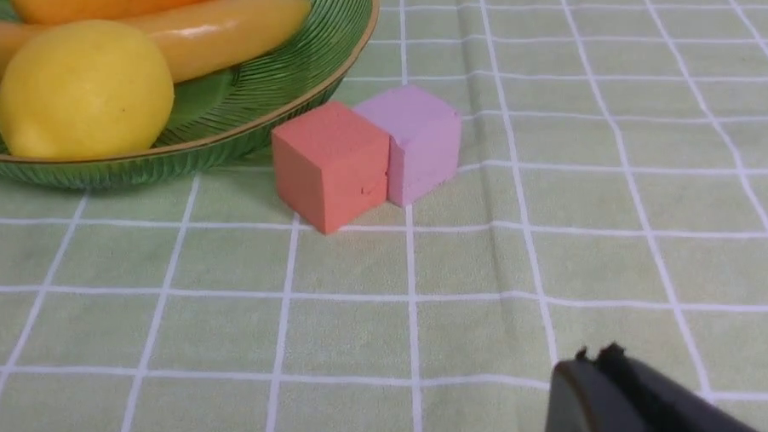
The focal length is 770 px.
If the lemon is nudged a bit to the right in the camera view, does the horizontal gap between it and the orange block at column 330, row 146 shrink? Yes.
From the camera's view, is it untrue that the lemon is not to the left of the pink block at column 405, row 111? Yes.
